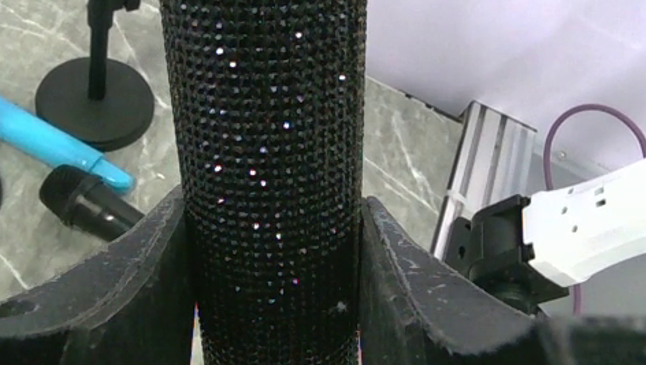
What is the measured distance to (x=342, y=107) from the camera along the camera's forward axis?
0.107 meters

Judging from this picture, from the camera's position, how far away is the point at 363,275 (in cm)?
11.3

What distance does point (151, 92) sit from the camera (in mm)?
610

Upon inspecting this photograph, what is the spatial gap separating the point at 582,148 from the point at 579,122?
0.150 ft

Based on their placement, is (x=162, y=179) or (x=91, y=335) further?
(x=162, y=179)

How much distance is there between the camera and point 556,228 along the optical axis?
17.89 inches

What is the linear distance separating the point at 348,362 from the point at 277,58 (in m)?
0.076

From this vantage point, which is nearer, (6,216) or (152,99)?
(6,216)

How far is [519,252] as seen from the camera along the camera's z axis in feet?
1.530

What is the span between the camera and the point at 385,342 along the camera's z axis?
8.4 cm

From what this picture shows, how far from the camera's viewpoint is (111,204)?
1.654 feet

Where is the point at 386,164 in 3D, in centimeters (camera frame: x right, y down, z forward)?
(7.2, -2.1, 67.5)

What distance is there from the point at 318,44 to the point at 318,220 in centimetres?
3.5

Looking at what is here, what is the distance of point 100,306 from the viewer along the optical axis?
0.078 m

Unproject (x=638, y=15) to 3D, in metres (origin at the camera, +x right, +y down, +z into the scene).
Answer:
(0.333, -0.176, 0.616)

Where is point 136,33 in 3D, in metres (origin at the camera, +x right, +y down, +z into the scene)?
(-0.216, -0.172, 0.665)

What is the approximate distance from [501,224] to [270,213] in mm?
420

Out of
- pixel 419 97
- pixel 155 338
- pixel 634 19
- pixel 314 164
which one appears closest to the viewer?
pixel 155 338

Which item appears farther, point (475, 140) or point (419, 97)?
point (419, 97)

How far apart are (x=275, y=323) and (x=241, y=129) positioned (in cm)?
4.3

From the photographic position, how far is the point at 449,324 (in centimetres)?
7.4

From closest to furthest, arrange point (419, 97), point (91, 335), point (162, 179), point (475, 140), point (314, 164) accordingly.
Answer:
point (91, 335) < point (314, 164) < point (162, 179) < point (475, 140) < point (419, 97)

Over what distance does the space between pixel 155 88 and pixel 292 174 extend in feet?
1.846
